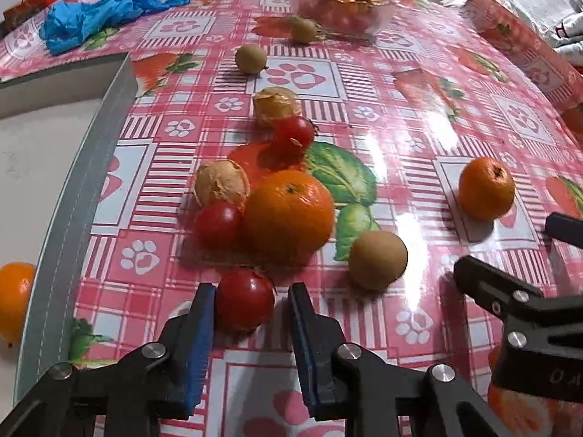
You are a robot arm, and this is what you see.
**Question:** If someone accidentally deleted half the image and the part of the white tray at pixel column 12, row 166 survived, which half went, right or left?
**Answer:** right

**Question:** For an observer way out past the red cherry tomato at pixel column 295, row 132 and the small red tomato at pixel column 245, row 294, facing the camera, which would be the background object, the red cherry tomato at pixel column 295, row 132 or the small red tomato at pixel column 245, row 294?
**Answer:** the small red tomato

